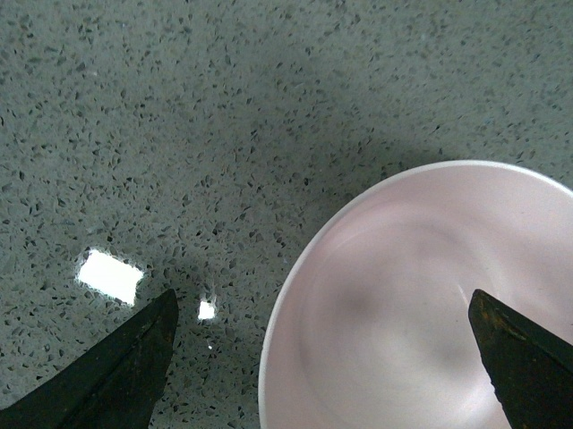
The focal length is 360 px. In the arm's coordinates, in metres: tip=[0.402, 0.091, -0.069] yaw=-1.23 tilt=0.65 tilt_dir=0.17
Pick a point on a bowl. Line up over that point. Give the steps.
Bowl: pixel (371, 348)
Spot straight below the gripper: (298, 289)
Error right in the image ≈ 0.028 m
Error up in the image ≈ -0.022 m
Image right, in the arm's axes = (cos(yaw), sin(yaw)) = (cos(-1.23), sin(-1.23)) = (0.334, -0.942)
Image up, in the arm's axes = (-sin(yaw), cos(yaw)) = (0.942, 0.334)
Move = error right * image right + error up * image up = 0.028 * (0.334, -0.942) + (-0.022) * (0.942, 0.334) = (-0.011, -0.034) m
New position = tip + move = (0.402, 0.091) + (-0.011, -0.034) = (0.391, 0.057) m
Length of the move = sqrt((-0.011)^2 + (-0.034)^2) = 0.036 m
Lined up already (within 0.02 m)? 0.036 >= 0.02, so no
